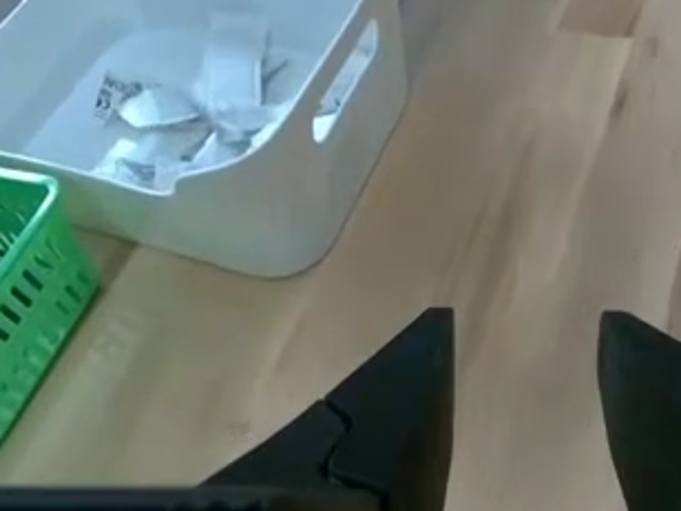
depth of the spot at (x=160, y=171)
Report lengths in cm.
33.7cm.
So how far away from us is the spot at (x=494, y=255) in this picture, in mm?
281mm.
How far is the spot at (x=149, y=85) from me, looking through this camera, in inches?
15.2in.
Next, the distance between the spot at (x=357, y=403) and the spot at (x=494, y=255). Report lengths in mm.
214mm.
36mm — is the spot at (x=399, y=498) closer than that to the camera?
No.
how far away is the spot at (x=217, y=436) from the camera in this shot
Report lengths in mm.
274mm.
